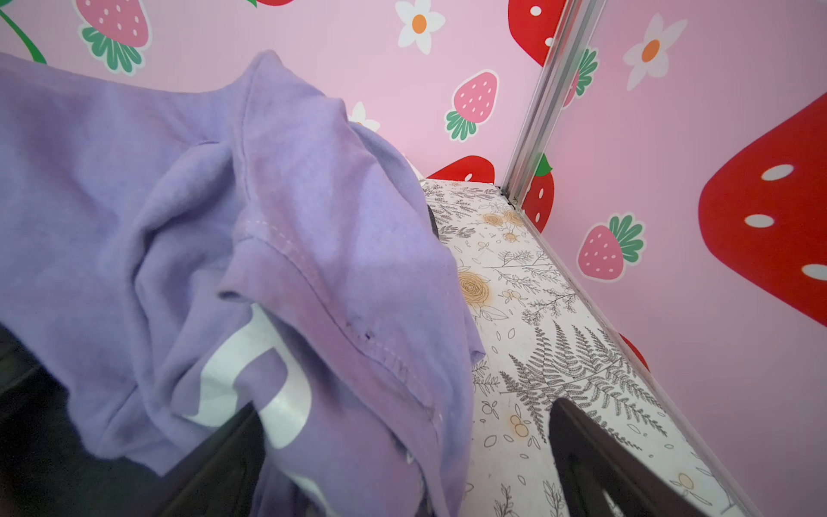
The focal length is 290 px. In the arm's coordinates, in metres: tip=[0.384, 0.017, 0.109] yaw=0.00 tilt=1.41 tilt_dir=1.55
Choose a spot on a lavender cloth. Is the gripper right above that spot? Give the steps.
Lavender cloth: pixel (179, 201)
Where the gripper would land: (379, 515)
Gap right in the picture ≈ -0.096 m
Gap up in the picture ≈ 0.059 m
Picture right, in the arm's axes = (cos(yaw), sin(yaw)) = (cos(0.00), sin(0.00)) = (1.000, 0.000)
Picture up, in the arm's axes = (-sin(yaw), cos(yaw)) = (0.000, 1.000)
Move = gap right × picture right + gap up × picture up = -0.096 × (1.000, 0.000) + 0.059 × (0.000, 1.000) = (-0.096, 0.059) m
Target = tip + move = (0.384, 0.017) + (-0.096, 0.059) = (0.288, 0.076) m
Distance to move = √((-0.096)² + 0.059²) = 0.113 m
Lined up (within 0.02 m)? 0.113 ≥ 0.02, so no
